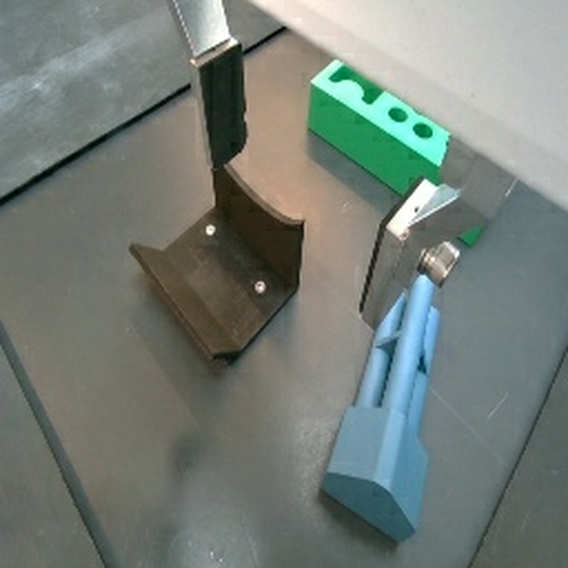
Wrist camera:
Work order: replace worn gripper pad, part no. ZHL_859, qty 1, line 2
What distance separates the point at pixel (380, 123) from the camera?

384 millimeters

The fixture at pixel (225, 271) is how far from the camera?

343 millimeters

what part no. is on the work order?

ZHL_859

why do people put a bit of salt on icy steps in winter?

Salt lowers the freezing point of water, so the ice melts and the steps get less slippery.

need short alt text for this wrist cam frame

Gripper over a grey work surface with colored parts

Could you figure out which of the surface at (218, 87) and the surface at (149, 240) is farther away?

the surface at (149, 240)

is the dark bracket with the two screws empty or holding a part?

It's empty, with nothing sitting in it.

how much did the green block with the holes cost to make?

I can't tell its cost from a photo.

